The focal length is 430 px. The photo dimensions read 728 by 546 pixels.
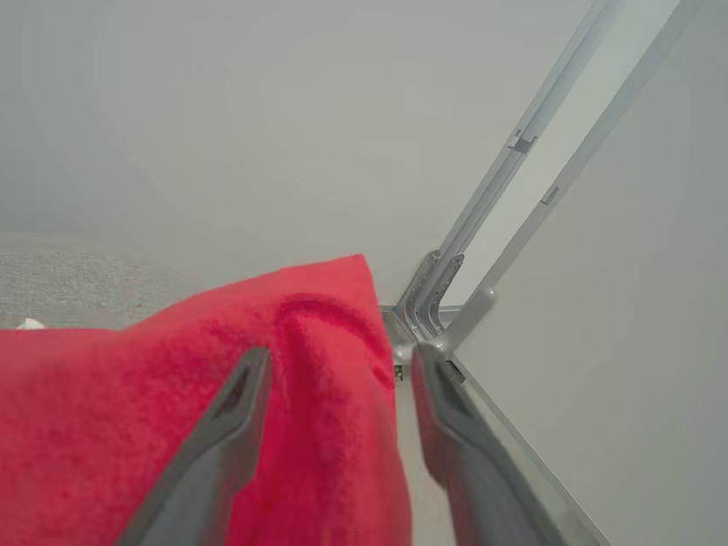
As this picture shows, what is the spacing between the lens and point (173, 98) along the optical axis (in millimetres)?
505

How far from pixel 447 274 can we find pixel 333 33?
497 mm

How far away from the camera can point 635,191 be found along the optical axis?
2.003 ft

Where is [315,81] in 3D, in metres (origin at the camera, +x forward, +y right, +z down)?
(0.578, -0.066, -0.248)

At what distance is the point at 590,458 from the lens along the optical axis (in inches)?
23.94

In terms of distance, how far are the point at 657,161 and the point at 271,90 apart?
0.510 meters

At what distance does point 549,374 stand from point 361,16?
0.573 meters

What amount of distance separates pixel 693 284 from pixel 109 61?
2.364 ft

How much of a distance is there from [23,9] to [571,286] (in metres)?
0.740

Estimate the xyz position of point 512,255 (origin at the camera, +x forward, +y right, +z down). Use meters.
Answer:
(0.756, 0.252, -0.029)

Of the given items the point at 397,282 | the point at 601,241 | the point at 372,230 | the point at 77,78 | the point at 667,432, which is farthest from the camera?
the point at 397,282

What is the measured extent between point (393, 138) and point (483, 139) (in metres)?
0.184

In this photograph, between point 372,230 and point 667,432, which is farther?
point 372,230

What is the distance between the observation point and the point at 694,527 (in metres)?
0.502

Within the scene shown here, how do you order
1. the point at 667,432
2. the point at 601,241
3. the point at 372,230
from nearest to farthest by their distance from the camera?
the point at 667,432 < the point at 601,241 < the point at 372,230

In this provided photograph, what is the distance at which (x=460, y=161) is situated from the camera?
2.569 ft

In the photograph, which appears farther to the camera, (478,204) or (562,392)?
(478,204)

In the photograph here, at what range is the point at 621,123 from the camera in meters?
0.640

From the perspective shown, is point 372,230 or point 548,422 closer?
point 548,422

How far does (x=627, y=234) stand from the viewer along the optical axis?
2.004 ft

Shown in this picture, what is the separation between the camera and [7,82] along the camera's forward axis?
0.417 m

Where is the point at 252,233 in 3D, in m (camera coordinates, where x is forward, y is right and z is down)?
(0.670, -0.178, -0.062)

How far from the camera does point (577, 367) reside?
640mm
